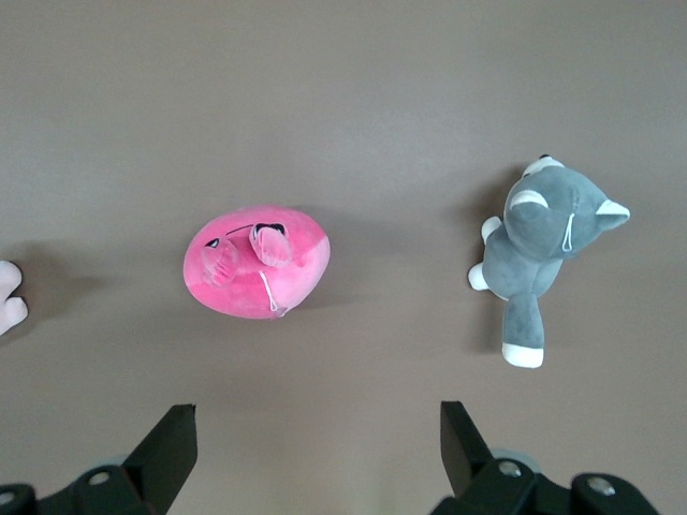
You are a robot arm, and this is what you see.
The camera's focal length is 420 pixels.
Say whether the pale plush at x=6, y=292 is located less than 300 mm from the camera that shot this.
1) No
2) Yes
Answer: 1
Guess how far the husky at x=542, y=259 is from the lens.
1) 516 mm
2) 228 mm
3) 151 mm
4) 343 mm
Answer: 1
Distance of the pale plush at x=6, y=292 relative to the pink toy at x=259, y=263?
1) 1978 mm
2) 186 mm
3) 900 mm
4) 409 mm
Answer: 4
Could you figure out which of pixel x=31, y=347 and the pink toy at x=259, y=263 is farther away?
1) pixel x=31, y=347
2) the pink toy at x=259, y=263
Answer: 1
From the camera's point of view, which is nearer: pixel x=319, y=252 or pixel x=128, y=427?
1) pixel x=128, y=427
2) pixel x=319, y=252
Answer: 2
Guess how far pixel x=48, y=99 is from the lens.
1) 578 mm
2) 1902 mm
3) 1049 mm
Answer: 1
Depth to pixel x=395, y=137, please.
1) 601 mm
2) 898 mm
3) 1340 mm
Answer: 1
distance the husky at x=542, y=259 and pixel x=395, y=137
1) 261 mm
2) 442 mm
3) 748 mm
4) 154 mm
Answer: 1
